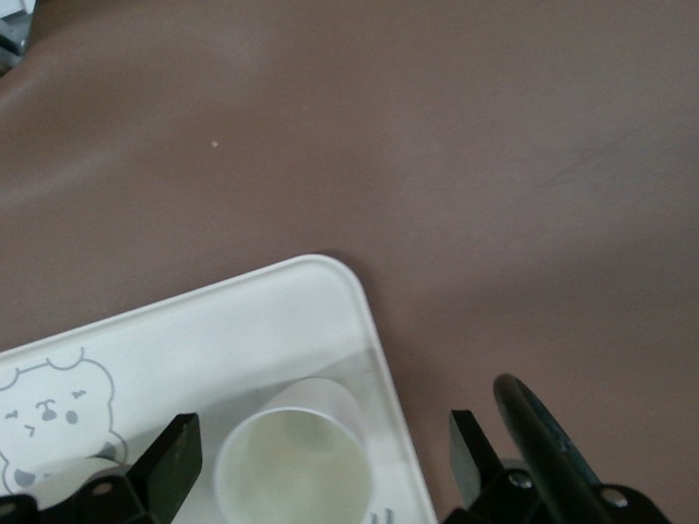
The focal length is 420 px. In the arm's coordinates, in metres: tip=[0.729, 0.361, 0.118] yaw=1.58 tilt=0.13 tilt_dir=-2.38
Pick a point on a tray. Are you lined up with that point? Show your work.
Tray: pixel (93, 390)
Where the gripper would land: (350, 351)
Gap right in the picture ≈ -0.180 m
Gap up in the picture ≈ -0.029 m
Picture right, in the arm's axes = (cos(yaw), sin(yaw)) = (cos(1.58), sin(1.58)) = (-0.009, 1.000)
Picture up, in the arm's axes = (-sin(yaw), cos(yaw)) = (-1.000, -0.009)
Move = gap right · picture right + gap up · picture up = -0.180 · (-0.009, 1.000) + (-0.029) · (-1.000, -0.009) = (0.031, -0.180) m
Target = tip + move = (0.729, 0.361) + (0.031, -0.180) = (0.760, 0.181) m
Distance to move = √(0.031² + (-0.180)²) = 0.183 m
Lined up (within 0.02 m)? 0.183 ≥ 0.02, so no
